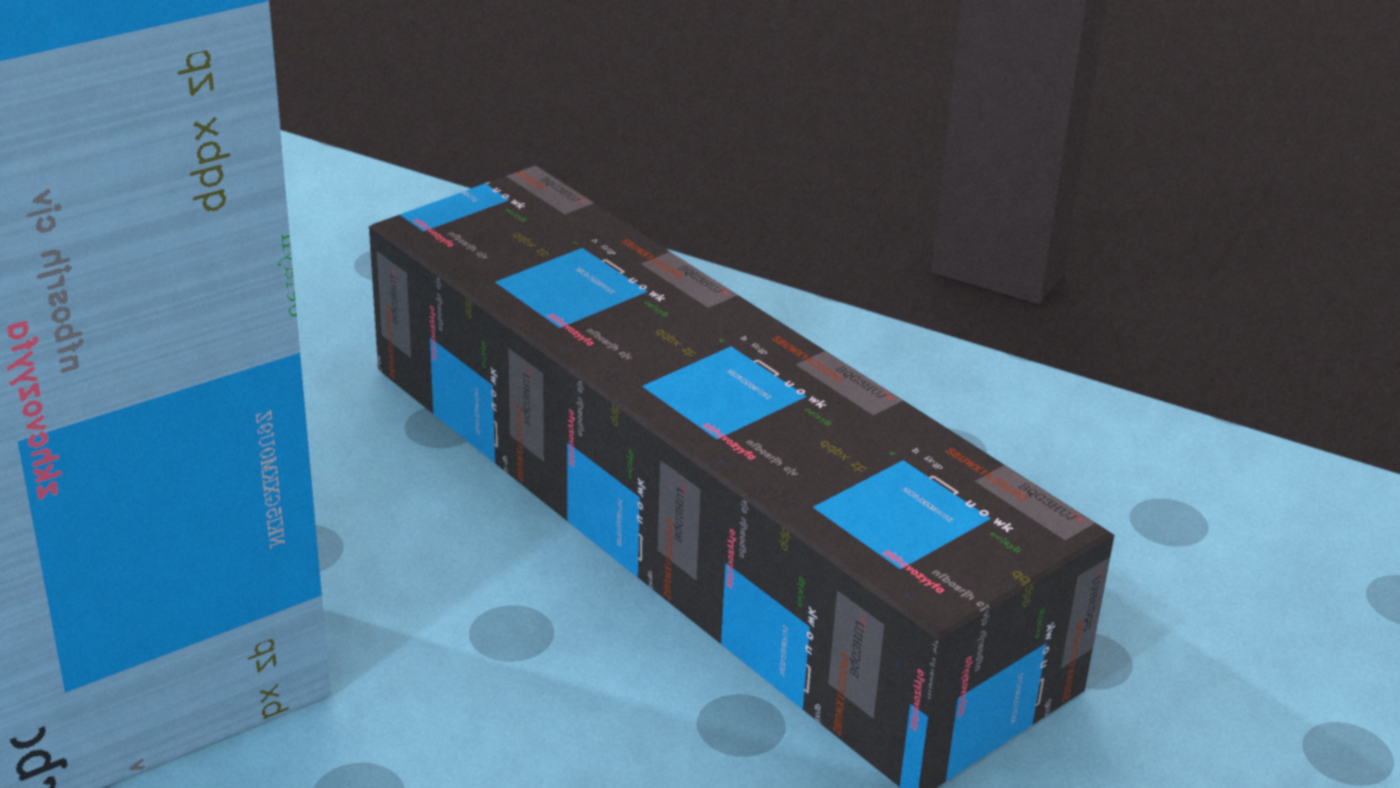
I want to know how far the box at 744,473 is from the camera. No need to be exact. Reply in plain English.
Close to 39 cm.

Please report the distance between the lens and the spot at pixel 200,578. No need to be exact. Reply in plain English.
That's 36 cm.

Please determine how far apart the box at 744,473 and the spot at pixel 200,578 are. No need to be exact. Reply in plain English.
Just about 10 cm.

Give the depth of the spot at pixel 694,411 relative to the camera. No need to be exact. Reply in plain English.
About 41 cm.

Report the point-to-point distance between the spot at pixel 248,158 and the spot at pixel 1074,778. No need to be exact. Reply in plain English.
19 cm or so.

I wonder if the spot at pixel 248,158 is further away from the camera than the spot at pixel 750,363. Yes or no?
No.

Distance of the spot at pixel 613,238 relative to the spot at pixel 213,738? No need to be exact. Reply in plain English.
It's about 14 cm.

Q: distance between the spot at pixel 750,363 and the spot at pixel 694,411? No need to be exact. Reply in plain English.
Approximately 2 cm.

